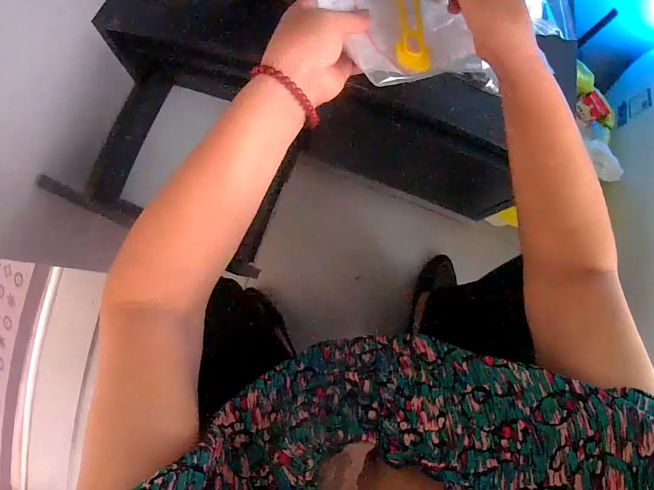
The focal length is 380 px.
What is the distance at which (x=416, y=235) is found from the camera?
0.739 m

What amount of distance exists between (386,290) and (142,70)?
585 millimetres

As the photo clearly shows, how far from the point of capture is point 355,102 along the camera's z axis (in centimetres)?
71.0

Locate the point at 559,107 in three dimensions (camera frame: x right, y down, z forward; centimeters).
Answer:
(17.3, -10.1, 22.6)

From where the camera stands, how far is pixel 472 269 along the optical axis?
0.729 meters

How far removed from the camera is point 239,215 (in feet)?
0.911

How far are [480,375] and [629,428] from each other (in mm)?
122

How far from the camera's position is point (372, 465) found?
202 millimetres

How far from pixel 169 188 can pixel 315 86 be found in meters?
0.125

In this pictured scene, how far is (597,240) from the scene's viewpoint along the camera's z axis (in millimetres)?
247

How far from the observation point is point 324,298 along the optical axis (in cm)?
74.2

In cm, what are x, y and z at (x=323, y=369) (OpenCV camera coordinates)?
(-0.3, 9.9, 28.8)

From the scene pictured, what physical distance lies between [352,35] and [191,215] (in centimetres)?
19.1

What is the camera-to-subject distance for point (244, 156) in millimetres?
247

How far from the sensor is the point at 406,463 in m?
0.198

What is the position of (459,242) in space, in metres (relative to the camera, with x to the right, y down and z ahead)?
(0.274, -0.004, 0.741)

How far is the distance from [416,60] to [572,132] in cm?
13.8
